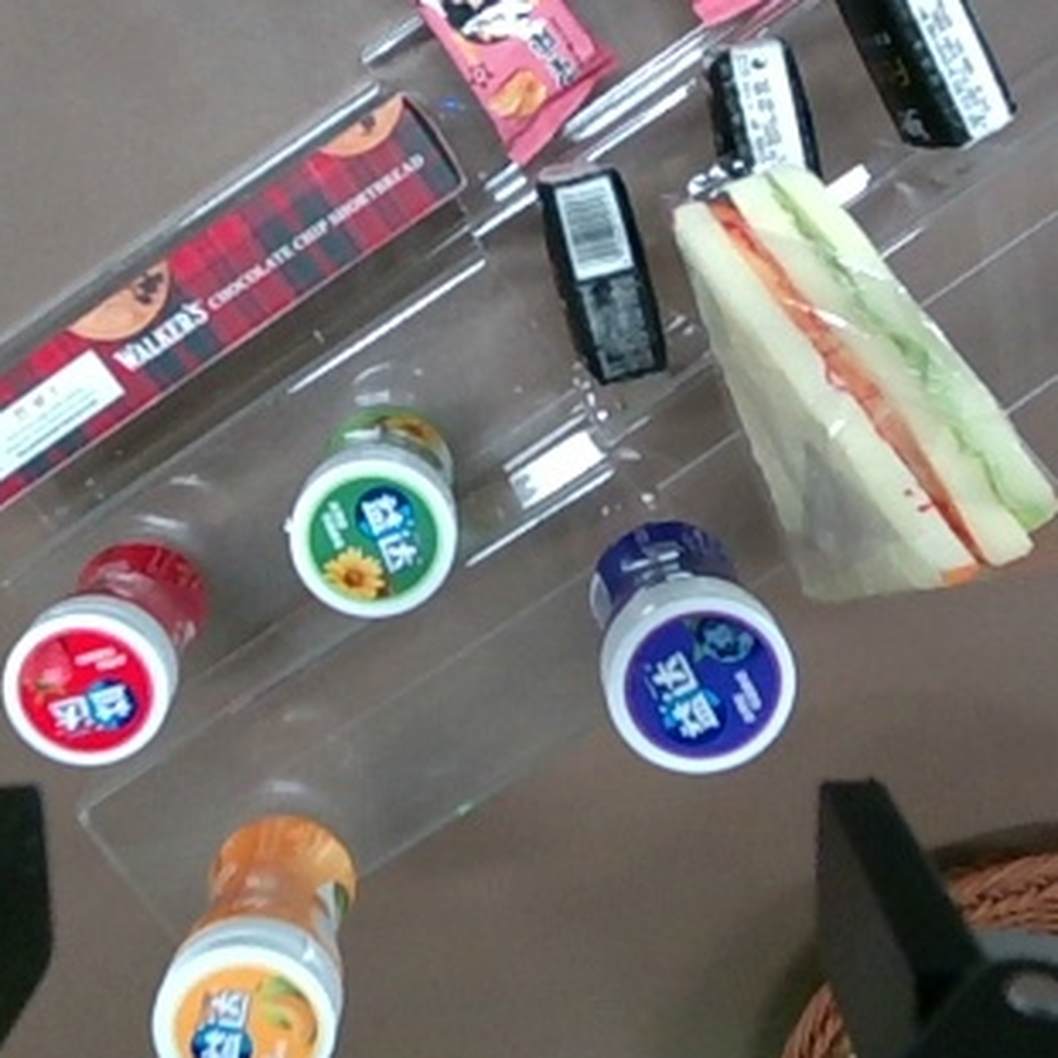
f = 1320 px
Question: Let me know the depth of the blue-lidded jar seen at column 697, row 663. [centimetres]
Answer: 37.5 centimetres.

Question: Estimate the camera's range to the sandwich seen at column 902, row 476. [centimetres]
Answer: 36.0 centimetres.

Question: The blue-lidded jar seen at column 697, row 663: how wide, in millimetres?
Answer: 51 millimetres.

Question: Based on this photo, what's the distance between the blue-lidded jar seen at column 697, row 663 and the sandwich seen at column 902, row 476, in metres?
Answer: 0.079 metres.

